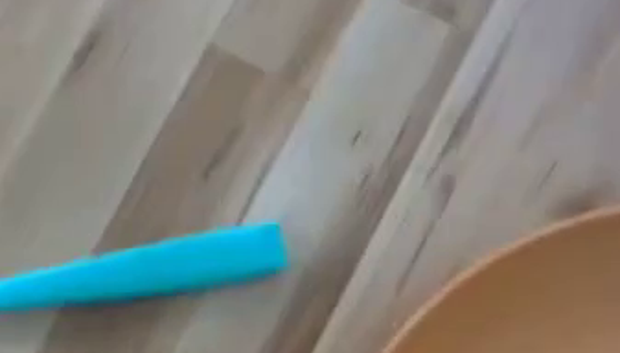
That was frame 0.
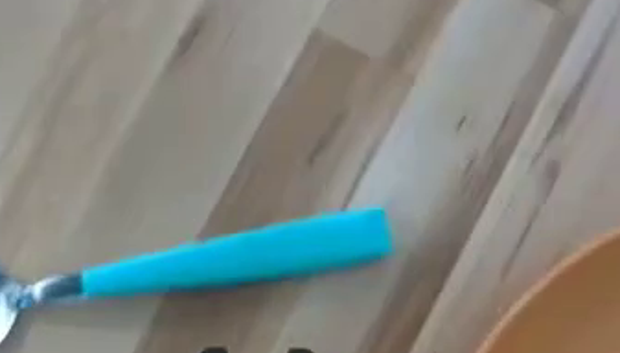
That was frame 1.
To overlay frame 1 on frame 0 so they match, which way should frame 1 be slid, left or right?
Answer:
Left.
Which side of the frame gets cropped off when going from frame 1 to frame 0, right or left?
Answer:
Left.
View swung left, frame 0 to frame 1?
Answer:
Yes.
